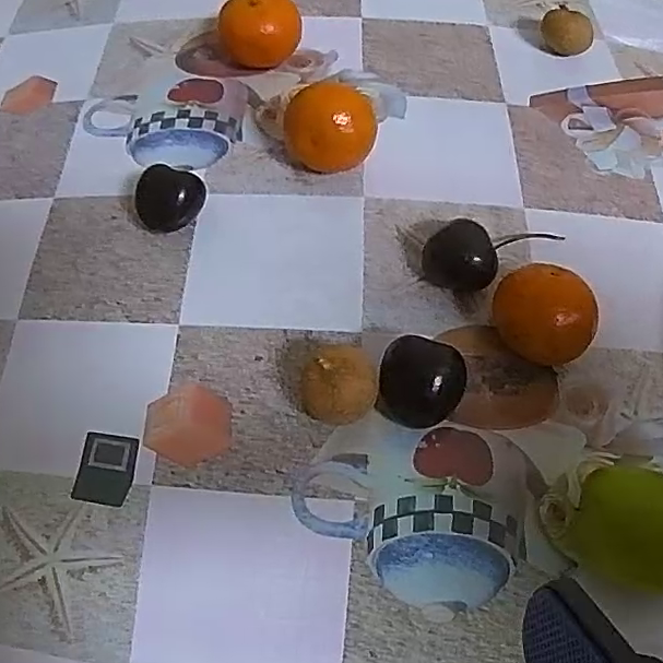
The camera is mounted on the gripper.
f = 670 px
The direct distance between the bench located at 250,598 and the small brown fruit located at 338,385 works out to 3 inches.
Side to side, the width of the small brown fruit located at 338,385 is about 1 inch.
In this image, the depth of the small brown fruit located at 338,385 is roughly 8 inches.
